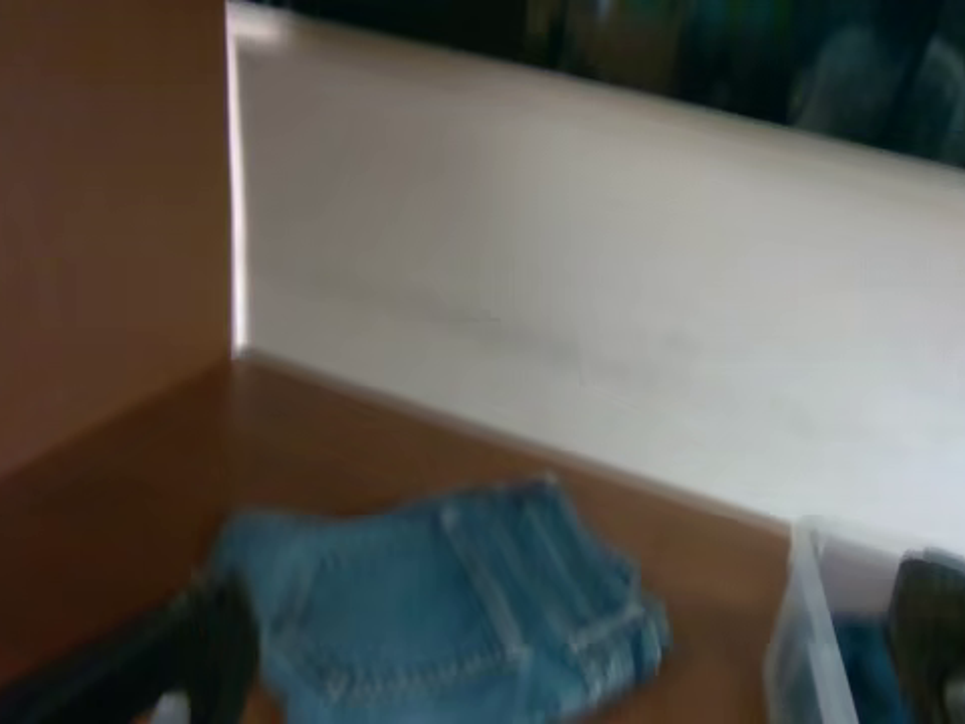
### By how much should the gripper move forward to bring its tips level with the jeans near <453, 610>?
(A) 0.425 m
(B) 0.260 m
(B)

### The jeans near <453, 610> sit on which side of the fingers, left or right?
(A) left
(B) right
(A)

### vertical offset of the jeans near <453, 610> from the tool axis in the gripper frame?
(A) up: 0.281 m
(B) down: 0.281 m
(B)

